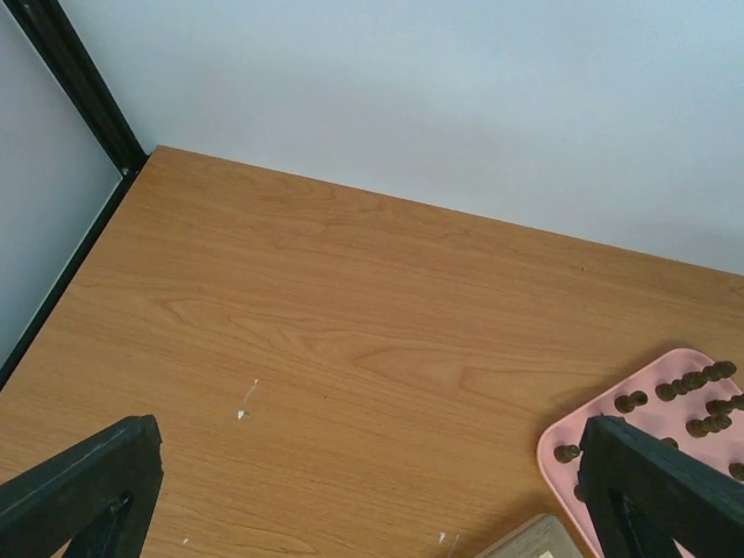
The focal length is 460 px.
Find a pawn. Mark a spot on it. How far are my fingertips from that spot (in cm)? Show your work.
Where the fingertips would meet: pixel (370, 445), depth ≈ 9.5 cm
Pawn: pixel (626, 403), depth ≈ 42.7 cm
Forward = object depth − fingertip depth = 42.7 − 9.5 = 33.2 cm
Right of the fingertips ≈ 24.4 cm
Down from the fingertips ≈ 8.2 cm
Straight-line distance = √(forward² + right² + down²) = √(33.2² + 24.4² + 8.2²) = 42.0 cm
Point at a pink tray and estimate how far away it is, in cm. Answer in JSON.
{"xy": [663, 419], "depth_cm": 43.3}
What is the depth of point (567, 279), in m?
0.504
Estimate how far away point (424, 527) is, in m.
0.383
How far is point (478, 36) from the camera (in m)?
0.355
